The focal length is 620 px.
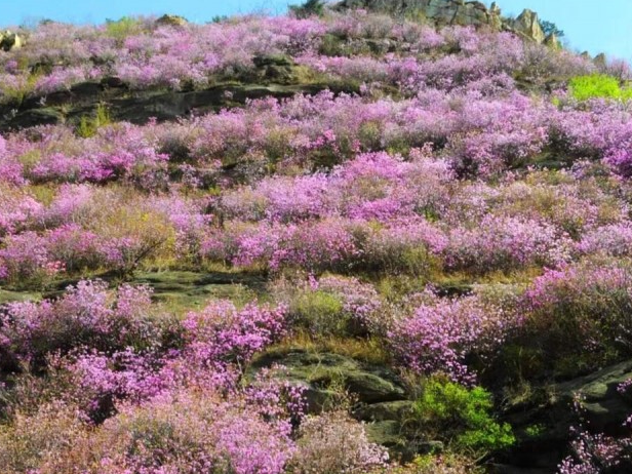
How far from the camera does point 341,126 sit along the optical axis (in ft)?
54.0

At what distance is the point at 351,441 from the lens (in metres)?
5.79

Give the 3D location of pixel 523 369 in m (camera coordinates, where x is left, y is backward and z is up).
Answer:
(-2.29, -6.94, -1.46)

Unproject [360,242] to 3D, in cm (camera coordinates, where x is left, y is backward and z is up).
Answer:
(-73, -1020, -9)

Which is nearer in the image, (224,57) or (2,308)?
(2,308)

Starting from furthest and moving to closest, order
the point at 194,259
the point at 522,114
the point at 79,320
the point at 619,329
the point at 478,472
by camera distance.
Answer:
the point at 522,114 → the point at 194,259 → the point at 79,320 → the point at 619,329 → the point at 478,472

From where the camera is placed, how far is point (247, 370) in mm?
7353

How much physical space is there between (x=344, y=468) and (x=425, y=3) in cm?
2605

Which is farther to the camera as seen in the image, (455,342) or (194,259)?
(194,259)

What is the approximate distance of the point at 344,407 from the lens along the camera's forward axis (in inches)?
260

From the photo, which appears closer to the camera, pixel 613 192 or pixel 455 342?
pixel 455 342

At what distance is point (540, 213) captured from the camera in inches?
423

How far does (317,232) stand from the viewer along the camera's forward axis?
1034cm

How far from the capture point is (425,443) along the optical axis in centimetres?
601

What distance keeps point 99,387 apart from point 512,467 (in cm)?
451

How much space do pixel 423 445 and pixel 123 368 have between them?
3759 millimetres

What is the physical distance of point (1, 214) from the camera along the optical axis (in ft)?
40.8

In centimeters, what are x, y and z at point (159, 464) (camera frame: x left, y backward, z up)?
(143, -569, -208)

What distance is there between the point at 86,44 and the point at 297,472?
1014 inches

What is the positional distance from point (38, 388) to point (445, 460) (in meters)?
4.68

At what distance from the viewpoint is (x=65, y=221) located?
12369mm

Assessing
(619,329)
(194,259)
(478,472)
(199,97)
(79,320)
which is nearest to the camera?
(478,472)

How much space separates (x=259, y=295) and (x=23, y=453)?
12.7 ft
